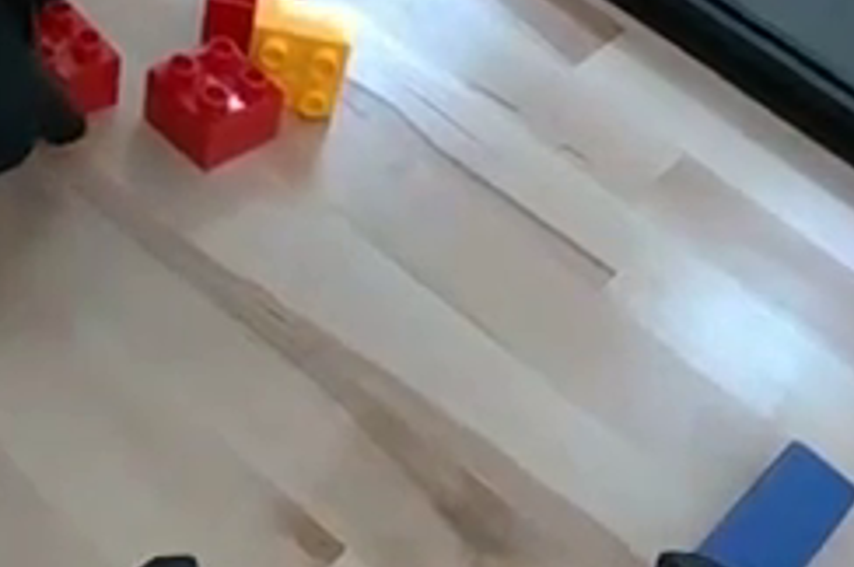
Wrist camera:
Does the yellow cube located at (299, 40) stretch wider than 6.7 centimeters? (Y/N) N.
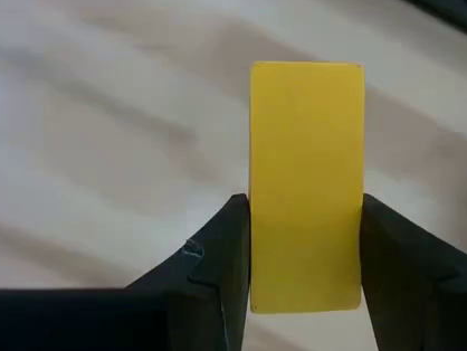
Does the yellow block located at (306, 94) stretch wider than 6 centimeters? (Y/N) N.
